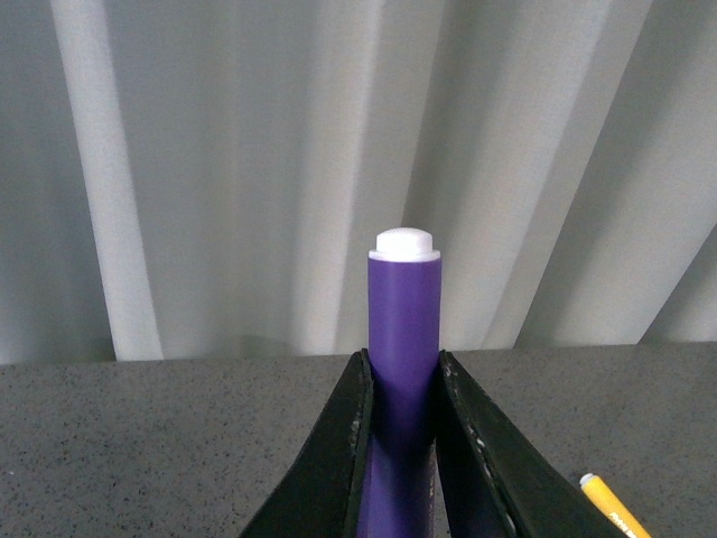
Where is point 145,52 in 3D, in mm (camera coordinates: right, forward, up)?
(-129, 267, 135)

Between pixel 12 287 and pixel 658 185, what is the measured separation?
1.896 ft

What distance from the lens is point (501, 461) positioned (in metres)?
0.067

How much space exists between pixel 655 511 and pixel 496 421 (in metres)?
0.366

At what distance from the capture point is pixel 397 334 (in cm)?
8.7

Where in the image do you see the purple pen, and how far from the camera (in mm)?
(403,304), 86 mm

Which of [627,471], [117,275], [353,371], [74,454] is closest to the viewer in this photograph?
[353,371]

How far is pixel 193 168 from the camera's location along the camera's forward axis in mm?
326

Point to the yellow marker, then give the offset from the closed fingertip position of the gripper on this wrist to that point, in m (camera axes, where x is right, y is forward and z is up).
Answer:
(615, 508), offset (0.179, 0.221, -0.148)

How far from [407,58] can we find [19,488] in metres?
0.376

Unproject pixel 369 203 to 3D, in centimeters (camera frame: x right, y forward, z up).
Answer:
(0.9, 35.4, 5.7)

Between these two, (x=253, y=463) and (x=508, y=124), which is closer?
(x=253, y=463)

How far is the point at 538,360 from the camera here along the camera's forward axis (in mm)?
481

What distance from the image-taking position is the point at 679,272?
0.486 m

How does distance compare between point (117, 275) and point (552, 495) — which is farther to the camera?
point (117, 275)

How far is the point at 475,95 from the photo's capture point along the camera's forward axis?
35.4 cm

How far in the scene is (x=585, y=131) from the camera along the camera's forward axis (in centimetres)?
35.7

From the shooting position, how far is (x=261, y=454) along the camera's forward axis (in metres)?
0.327

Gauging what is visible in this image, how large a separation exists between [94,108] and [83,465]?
0.770ft
